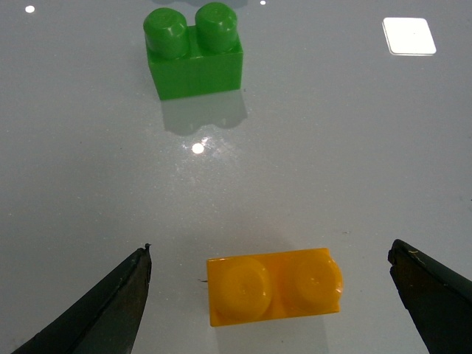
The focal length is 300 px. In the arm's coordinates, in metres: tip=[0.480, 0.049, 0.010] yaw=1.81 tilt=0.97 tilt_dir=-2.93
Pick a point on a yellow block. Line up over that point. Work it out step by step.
Yellow block: at (274, 286)
Where the gripper would land: (251, 259)
Gap right in the image ≈ 0.011 m
Gap up in the image ≈ -0.010 m
Image right, in the arm's axes = (cos(yaw), sin(yaw)) = (cos(1.81), sin(1.81)) = (-0.237, 0.972)
Image up, in the arm's axes = (-sin(yaw), cos(yaw)) = (-0.972, -0.237)
Move = gap right * image right + gap up * image up = 0.011 * (-0.237, 0.972) + (-0.010) * (-0.972, -0.237) = (0.007, 0.013) m
Goal = tip + move = (0.480, 0.049) + (0.007, 0.013) = (0.487, 0.062) m
Distance to move = sqrt(0.007^2 + 0.013^2) = 0.015 m
Lined up before the move (within 0.02 m)? 0.015 < 0.02, so yes
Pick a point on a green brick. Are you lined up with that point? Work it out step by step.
Green brick: at (194, 51)
Where the gripper would land: (251, 259)
Gap right in the image ≈ -0.037 m
Gap up in the image ≈ 0.136 m
Image right, in the arm's axes = (cos(yaw), sin(yaw)) = (cos(1.81), sin(1.81)) = (-0.237, 0.972)
Image up, in the arm's axes = (-sin(yaw), cos(yaw)) = (-0.972, -0.237)
Move = gap right * image right + gap up * image up = -0.037 * (-0.237, 0.972) + 0.136 * (-0.972, -0.237) = (-0.123, -0.068) m
Goal = tip + move = (0.480, 0.049) + (-0.123, -0.068) = (0.357, -0.019) m
Distance to move = sqrt((-0.123)^2 + (-0.068)^2) = 0.141 m
Lined up (within 0.02 m)? 0.141 >= 0.02, so no
